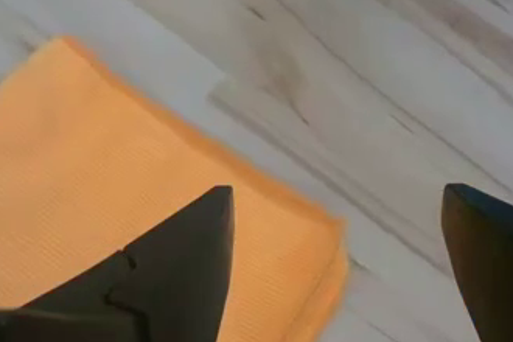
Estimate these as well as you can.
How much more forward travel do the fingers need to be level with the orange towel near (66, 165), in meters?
0.115
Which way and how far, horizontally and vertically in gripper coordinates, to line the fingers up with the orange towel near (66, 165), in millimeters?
116 left, 48 down
